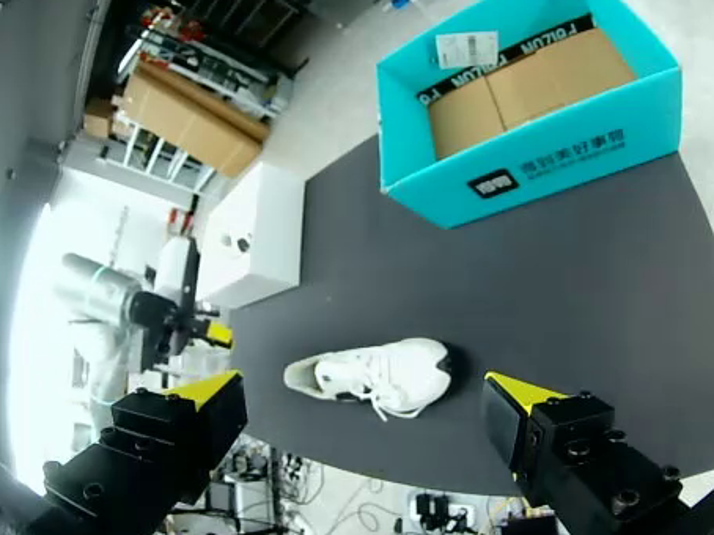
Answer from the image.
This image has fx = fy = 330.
### Depth reading at the spot at 299,526?
1.61 m.

### Is it the spot at 307,214 or the spot at 191,79 that's farther from the camera?
It would be the spot at 191,79.

### ok so the spot at 235,136 and the spot at 541,13, which one is further away from the camera in this shot
I think the spot at 235,136.

### What depth does the camera see the spot at 285,433 at?
I'd say 0.71 m.

### How far off is the spot at 195,265 from whoever took this picture?
1.79 m, roughly.

